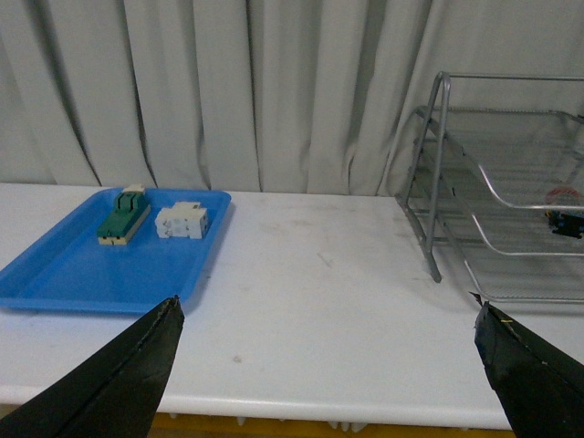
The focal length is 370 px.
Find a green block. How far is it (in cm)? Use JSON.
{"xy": [124, 220], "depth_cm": 60.5}
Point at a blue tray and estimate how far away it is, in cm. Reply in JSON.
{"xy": [81, 273], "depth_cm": 53.0}
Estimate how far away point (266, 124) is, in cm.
66.4
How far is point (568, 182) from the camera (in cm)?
65.0
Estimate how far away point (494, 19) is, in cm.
55.8
